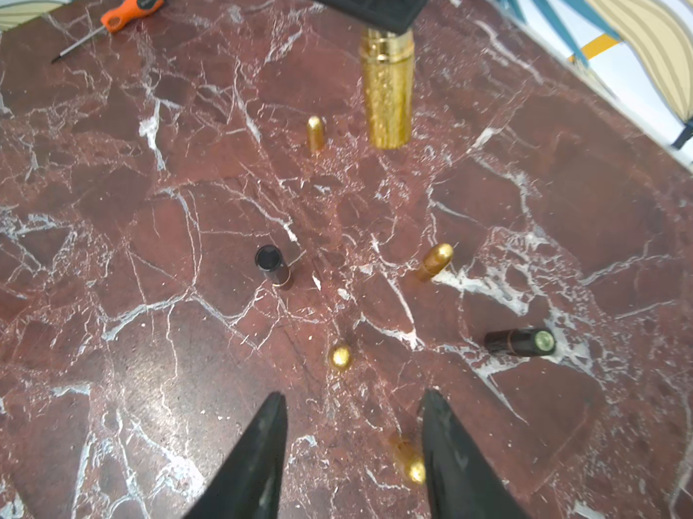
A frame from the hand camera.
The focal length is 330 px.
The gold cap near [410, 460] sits 16 cm from the gripper's fingertips.
